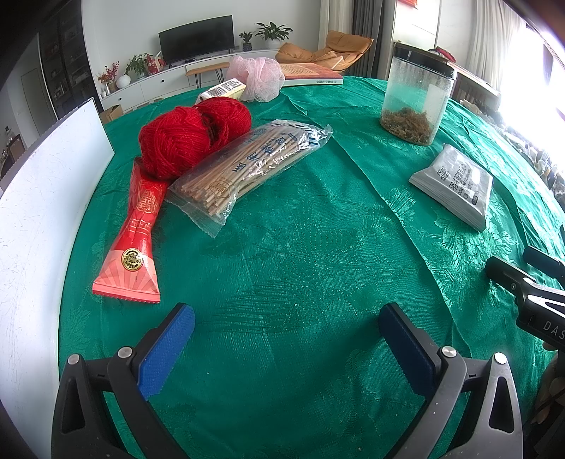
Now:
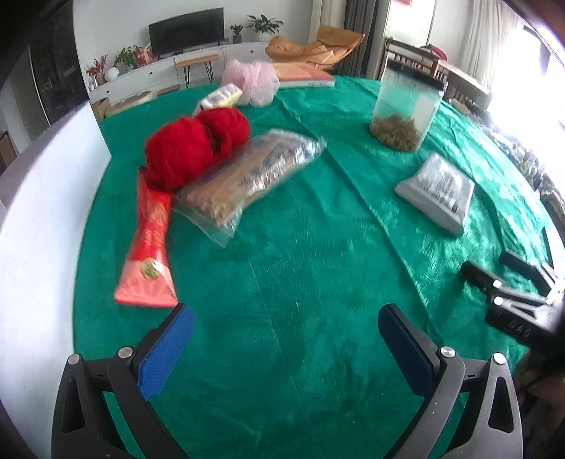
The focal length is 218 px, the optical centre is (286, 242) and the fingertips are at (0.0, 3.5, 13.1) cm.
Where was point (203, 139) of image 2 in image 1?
[200, 127]
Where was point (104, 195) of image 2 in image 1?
[102, 191]
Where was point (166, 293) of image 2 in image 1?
[148, 287]
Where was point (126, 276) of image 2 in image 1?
[106, 267]
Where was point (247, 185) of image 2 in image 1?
[243, 171]
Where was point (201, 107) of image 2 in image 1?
[200, 99]
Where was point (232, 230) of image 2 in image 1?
[224, 218]
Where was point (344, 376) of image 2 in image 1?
[350, 394]
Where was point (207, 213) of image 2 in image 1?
[199, 203]
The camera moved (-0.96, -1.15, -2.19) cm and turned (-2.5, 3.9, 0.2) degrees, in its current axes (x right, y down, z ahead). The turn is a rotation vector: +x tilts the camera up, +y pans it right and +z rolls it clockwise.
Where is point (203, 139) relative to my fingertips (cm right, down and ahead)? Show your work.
In image 1: (200, 127)
Lens distortion: too large to triangulate
Depth ≈ 16.1 cm
Right of the camera ≈ -7.0 cm
Down from the camera ≈ -8.8 cm
From the fingertips = (right, down, depth) - fingertips = (-7.0, -8.8, 16.1) - (0.0, 3.5, 13.1) = (-7.0, -12.3, 3.0) cm
Between the fingers? no
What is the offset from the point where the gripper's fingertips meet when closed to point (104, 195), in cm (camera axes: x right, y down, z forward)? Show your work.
In image 1: (102, 191)
Lens distortion: too large to triangulate
Depth ≈ 18.5 cm
Right of the camera ≈ -21.4 cm
Down from the camera ≈ -5.6 cm
From the fingertips = (right, down, depth) - fingertips = (-21.4, -5.6, 18.5) - (0.0, 3.5, 13.1) = (-21.4, -9.1, 5.4) cm
Between the fingers? no
